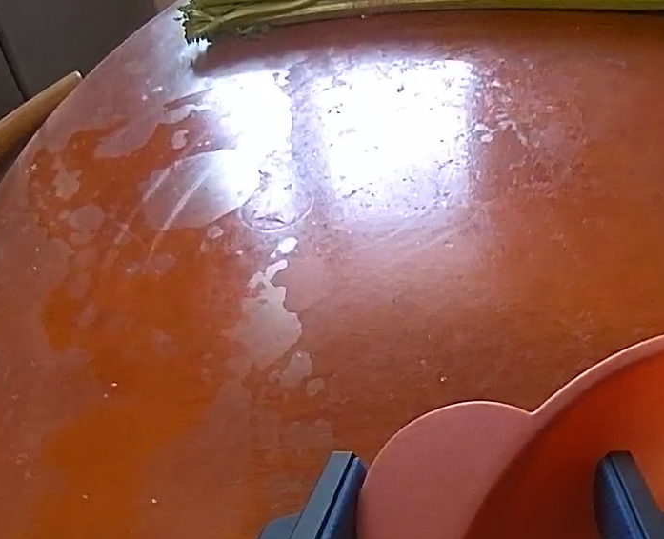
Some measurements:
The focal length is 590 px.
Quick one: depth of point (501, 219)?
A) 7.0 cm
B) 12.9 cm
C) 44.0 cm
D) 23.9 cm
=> D
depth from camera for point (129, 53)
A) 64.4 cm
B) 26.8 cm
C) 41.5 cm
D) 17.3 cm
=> C
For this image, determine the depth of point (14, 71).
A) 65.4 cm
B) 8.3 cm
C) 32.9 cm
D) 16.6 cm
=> A
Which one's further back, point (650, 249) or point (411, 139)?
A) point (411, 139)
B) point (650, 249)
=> A
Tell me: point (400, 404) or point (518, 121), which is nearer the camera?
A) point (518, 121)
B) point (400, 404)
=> B
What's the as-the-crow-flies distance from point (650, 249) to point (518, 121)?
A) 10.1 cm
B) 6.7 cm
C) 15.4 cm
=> A
